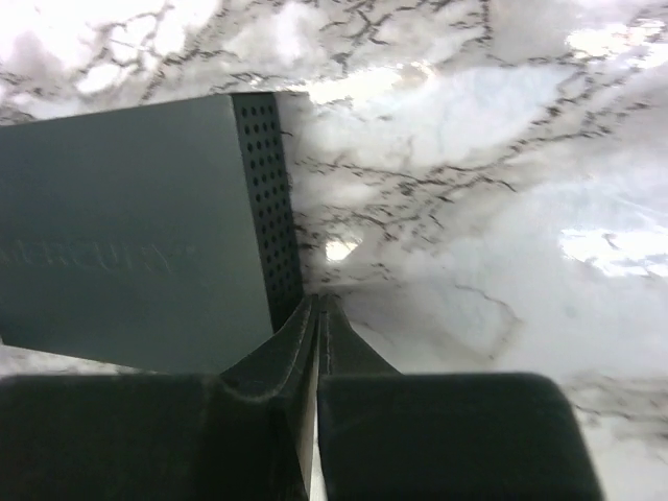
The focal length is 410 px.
Question: farther from camera: pixel (x=287, y=186) or pixel (x=57, y=379)?
Answer: pixel (x=287, y=186)

Question: farther from camera: pixel (x=40, y=346) or the switch at (x=125, y=251)?
Answer: pixel (x=40, y=346)

Question: farther from camera: pixel (x=603, y=95) or pixel (x=124, y=289)?
Answer: pixel (x=124, y=289)

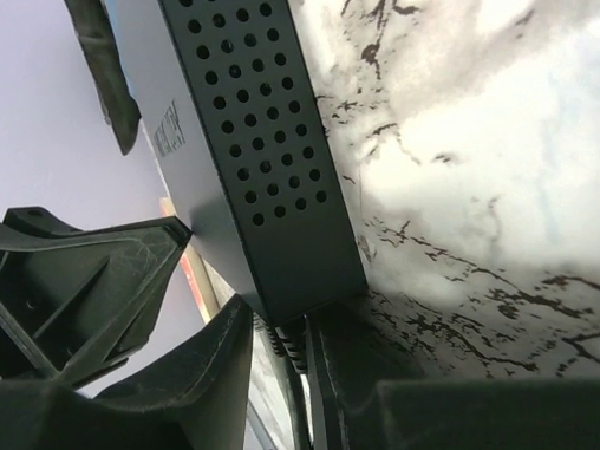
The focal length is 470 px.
Question: farther from camera: pixel (x=24, y=226) or pixel (x=370, y=266)?
Answer: pixel (x=24, y=226)

Question: farther from camera: the switch at (x=236, y=109) or pixel (x=1, y=226)?
Answer: pixel (x=1, y=226)

Question: farther from camera: pixel (x=496, y=330) or pixel (x=250, y=77)?
Answer: pixel (x=250, y=77)

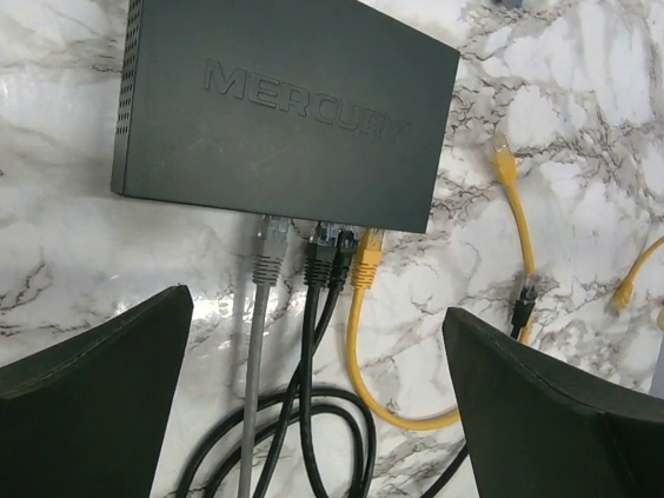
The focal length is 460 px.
Question: farther from camera: the yellow plug at (x=366, y=256) or pixel (x=204, y=135)?
Answer: the yellow plug at (x=366, y=256)

Question: farther from camera: pixel (x=618, y=310) or the grey plug at (x=270, y=237)?
Answer: pixel (x=618, y=310)

Question: farther from camera: the switch at (x=273, y=92) or pixel (x=267, y=357)?
Answer: pixel (x=267, y=357)

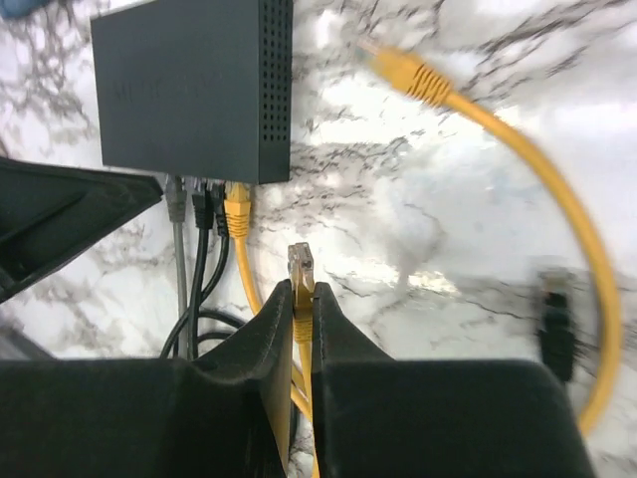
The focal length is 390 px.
Question: farther from camera: the black connector at (x=557, y=319) or pixel (x=207, y=359)?
Answer: the black connector at (x=557, y=319)

Question: farther from camera: the loose yellow plug at (x=403, y=67) or pixel (x=58, y=156)?
Answer: pixel (x=58, y=156)

Question: farther from camera: pixel (x=528, y=200) or pixel (x=285, y=66)?
Answer: pixel (x=285, y=66)

